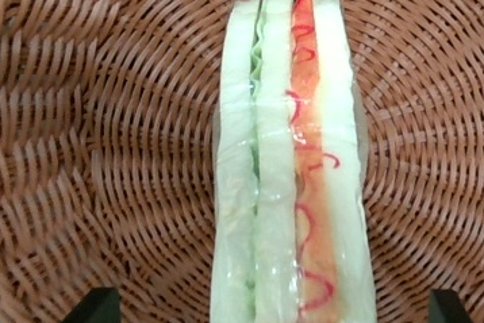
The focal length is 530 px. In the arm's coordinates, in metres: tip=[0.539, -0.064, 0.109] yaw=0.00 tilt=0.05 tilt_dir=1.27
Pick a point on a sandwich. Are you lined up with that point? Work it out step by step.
Sandwich: pixel (289, 206)
Where the gripper would land: (278, 297)
Offset right in the picture: about 0.004 m
Offset up in the picture: about 0.028 m
Picture right, in the arm's axes = (cos(yaw), sin(yaw)) = (cos(0.00), sin(0.00)) = (1.000, 0.000)
Picture up, in the arm's axes = (-sin(yaw), cos(yaw)) = (0.000, 1.000)
Move = offset right * picture right + offset up * picture up = 0.004 * (1.000, 0.000) + 0.028 * (0.000, 1.000) = (0.004, 0.028) m
New position = tip + move = (0.539, -0.064) + (0.004, 0.028) = (0.543, -0.036) m
Length of the move = sqrt(0.004^2 + 0.028^2) = 0.028 m
Lined up (within 0.02 m)? 0.028 >= 0.02, so no
